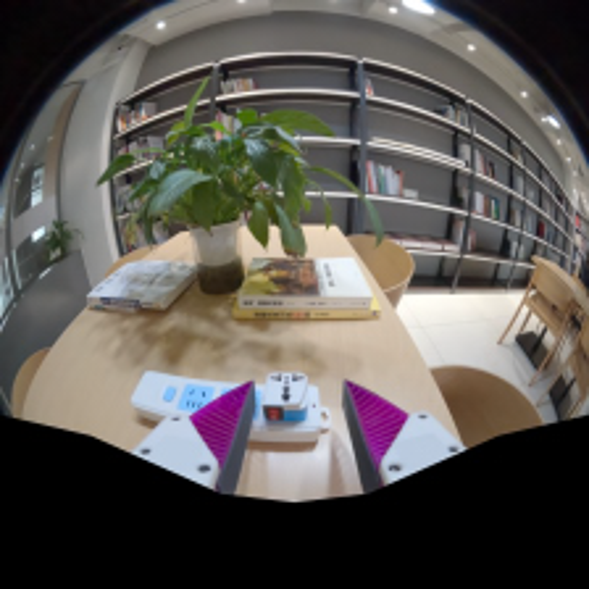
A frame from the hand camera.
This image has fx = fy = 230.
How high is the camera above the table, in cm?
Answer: approx. 21.1 cm
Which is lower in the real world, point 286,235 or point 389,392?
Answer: point 389,392
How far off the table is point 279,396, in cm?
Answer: approx. 5.9 cm
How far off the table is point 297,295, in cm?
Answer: approx. 4.1 cm
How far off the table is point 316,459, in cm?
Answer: approx. 0.0 cm
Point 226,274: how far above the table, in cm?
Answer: approx. 3.8 cm
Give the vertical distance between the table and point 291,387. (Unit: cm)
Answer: approx. 5.8 cm
